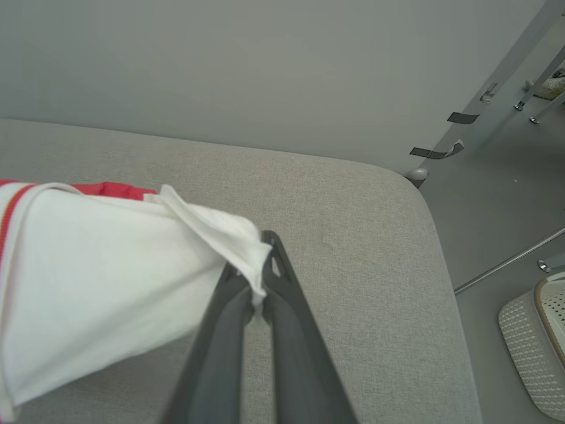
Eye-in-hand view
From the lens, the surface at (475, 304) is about 79.0 cm away.
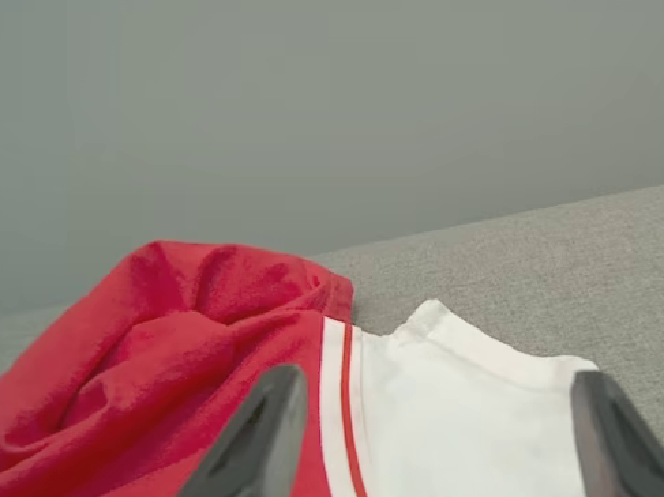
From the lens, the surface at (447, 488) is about 22.6 cm away.
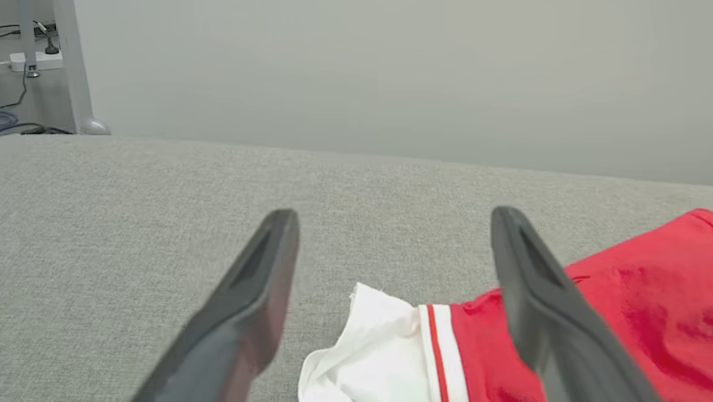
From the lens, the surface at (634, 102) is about 66.1 cm away.
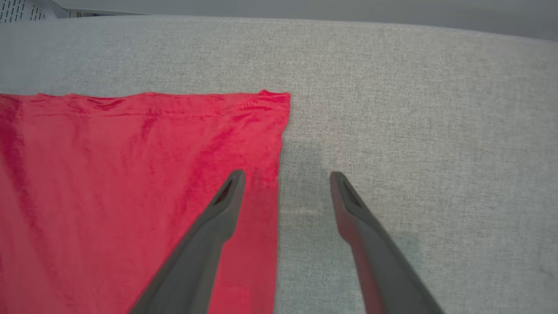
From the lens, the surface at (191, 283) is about 5.7 cm away.
